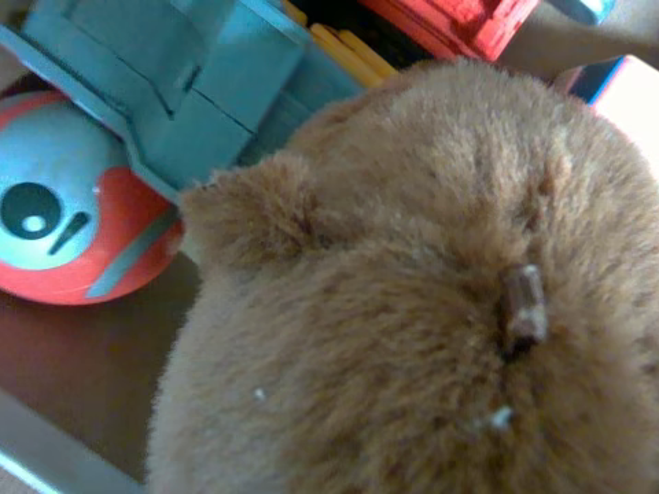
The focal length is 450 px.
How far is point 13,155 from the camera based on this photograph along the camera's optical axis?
114mm

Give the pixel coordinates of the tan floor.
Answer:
[11,371]

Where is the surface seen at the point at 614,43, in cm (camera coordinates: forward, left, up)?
(13.4, -9.2, 6.6)

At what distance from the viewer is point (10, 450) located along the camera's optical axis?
108 millimetres

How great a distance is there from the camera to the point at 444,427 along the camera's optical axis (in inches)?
2.01

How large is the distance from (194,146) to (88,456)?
0.263 ft

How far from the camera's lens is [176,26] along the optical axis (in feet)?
0.333

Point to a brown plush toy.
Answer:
(478, 302)

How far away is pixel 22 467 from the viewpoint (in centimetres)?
10.7

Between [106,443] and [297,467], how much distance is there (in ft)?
0.289

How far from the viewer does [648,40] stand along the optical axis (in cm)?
13.2

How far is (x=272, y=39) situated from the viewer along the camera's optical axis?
9.3cm

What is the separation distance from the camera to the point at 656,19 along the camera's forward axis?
0.427ft

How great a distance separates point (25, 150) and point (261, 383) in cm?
9.5

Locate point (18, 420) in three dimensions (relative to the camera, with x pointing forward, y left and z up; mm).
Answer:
(113, 74, -42)

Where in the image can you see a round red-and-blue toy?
(40, 221)

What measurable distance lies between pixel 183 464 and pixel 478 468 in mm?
36
